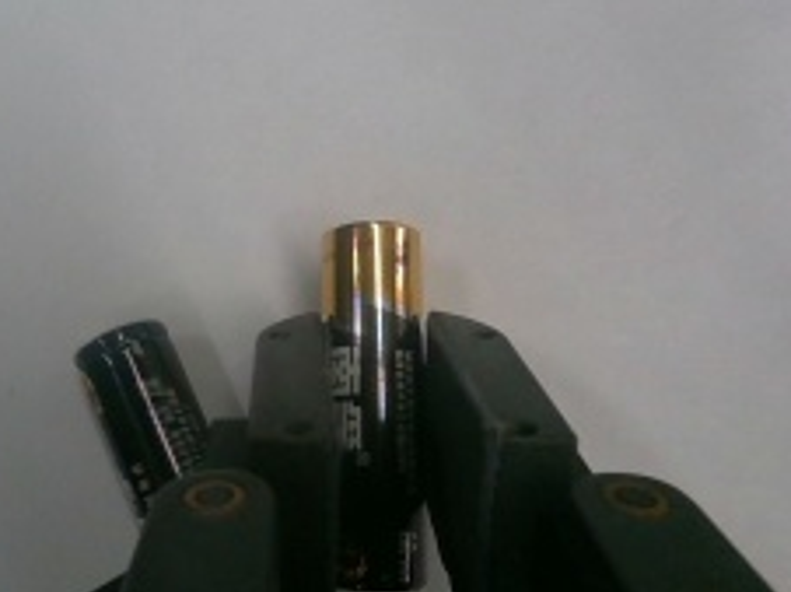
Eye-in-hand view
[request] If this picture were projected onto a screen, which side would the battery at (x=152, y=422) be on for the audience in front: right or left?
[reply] left
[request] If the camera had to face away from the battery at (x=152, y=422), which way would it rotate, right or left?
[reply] right
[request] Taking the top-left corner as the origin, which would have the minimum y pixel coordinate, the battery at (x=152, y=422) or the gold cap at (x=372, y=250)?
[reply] the gold cap
